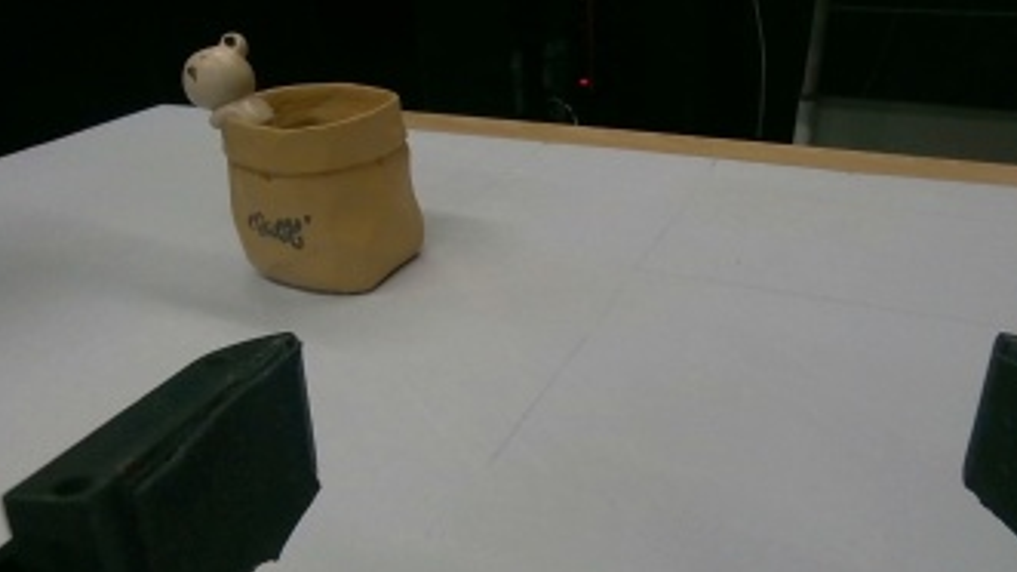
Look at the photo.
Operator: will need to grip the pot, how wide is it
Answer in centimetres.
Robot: 7.9
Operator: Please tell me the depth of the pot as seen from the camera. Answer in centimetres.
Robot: 27.2
